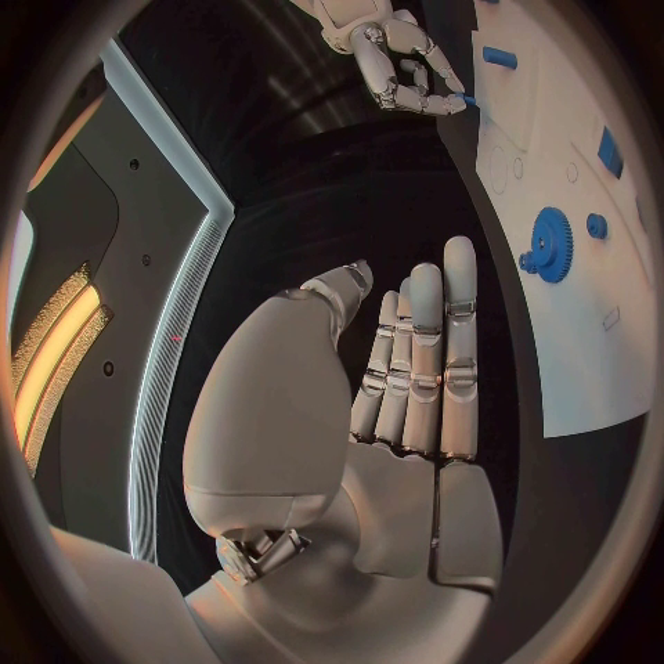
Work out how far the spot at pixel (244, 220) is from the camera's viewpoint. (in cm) It's roughly 131.3 centimetres from the lens.
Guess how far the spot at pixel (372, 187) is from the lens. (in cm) 93.8 centimetres, roughly.
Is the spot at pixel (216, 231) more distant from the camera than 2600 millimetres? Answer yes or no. No
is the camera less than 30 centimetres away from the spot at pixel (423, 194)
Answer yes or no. No
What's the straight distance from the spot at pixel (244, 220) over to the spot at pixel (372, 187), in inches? The distance is about 40.0 inches.
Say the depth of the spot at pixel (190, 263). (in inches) Roughly 45.6 inches.
